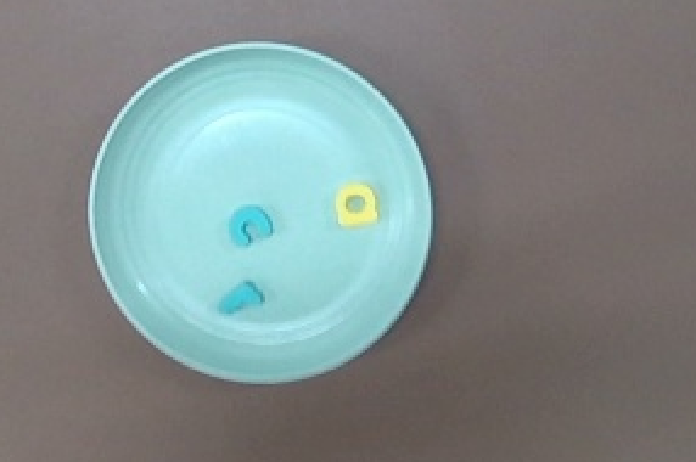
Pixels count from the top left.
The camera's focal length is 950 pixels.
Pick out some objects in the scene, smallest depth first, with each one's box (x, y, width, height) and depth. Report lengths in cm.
1. yellow plastic piece: [336, 182, 44, 47], 55.2 cm
2. light green plate: [88, 44, 345, 340], 55.9 cm
3. blue curved piece: [229, 204, 46, 42], 56.0 cm

